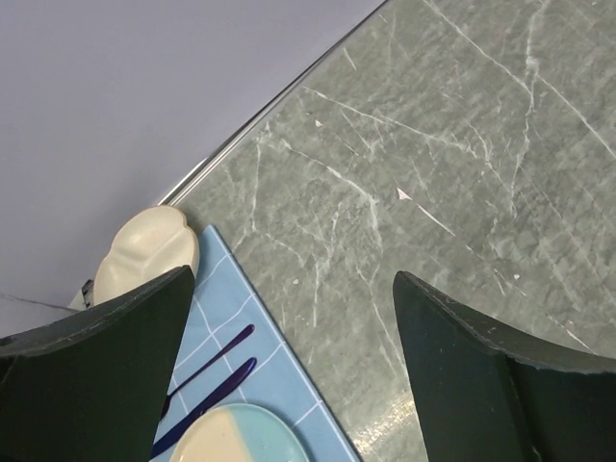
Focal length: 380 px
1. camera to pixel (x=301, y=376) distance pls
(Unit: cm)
about 43.7 cm
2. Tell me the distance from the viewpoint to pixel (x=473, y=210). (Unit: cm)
about 43.1 cm
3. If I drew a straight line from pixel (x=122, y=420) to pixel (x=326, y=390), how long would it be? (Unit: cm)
about 36.1 cm
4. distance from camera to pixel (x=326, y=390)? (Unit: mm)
about 425 mm
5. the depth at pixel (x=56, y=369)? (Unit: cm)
about 7.0 cm
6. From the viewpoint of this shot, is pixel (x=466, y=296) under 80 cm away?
yep
